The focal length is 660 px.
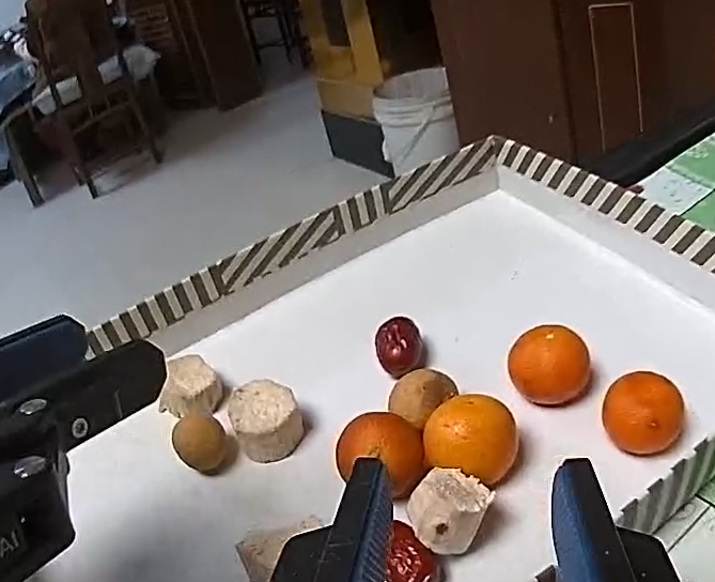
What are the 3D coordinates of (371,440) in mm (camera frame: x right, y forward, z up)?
(4, 223, -51)

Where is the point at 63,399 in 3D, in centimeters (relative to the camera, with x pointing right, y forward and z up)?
(-7.3, 14.9, -2.5)

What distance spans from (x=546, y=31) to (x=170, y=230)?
1614 mm

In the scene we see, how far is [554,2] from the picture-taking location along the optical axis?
4.305ft

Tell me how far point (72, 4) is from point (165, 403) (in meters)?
3.11

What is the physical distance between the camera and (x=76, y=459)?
0.945ft

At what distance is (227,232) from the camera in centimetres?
228.9

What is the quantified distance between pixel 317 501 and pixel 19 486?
14.6 centimetres

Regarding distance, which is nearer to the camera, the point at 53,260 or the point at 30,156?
the point at 53,260

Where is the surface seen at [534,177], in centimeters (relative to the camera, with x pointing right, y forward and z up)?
(9.7, 35.3, 6.4)

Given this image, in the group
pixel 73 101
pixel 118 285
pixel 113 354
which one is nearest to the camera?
pixel 113 354

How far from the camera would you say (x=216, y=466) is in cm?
26.5

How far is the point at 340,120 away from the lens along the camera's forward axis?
7.924ft

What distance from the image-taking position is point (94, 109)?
116.94 inches

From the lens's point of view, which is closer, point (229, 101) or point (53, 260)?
point (53, 260)

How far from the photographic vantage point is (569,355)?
0.24m

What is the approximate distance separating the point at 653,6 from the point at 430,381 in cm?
136.6

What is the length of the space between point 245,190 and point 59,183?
5.110 ft

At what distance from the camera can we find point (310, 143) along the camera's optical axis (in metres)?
2.80

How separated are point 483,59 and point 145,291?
1.27m

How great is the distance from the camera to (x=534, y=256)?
331 mm

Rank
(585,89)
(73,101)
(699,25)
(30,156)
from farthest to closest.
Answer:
(30,156) → (73,101) → (585,89) → (699,25)

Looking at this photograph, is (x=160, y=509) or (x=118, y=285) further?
(x=118, y=285)
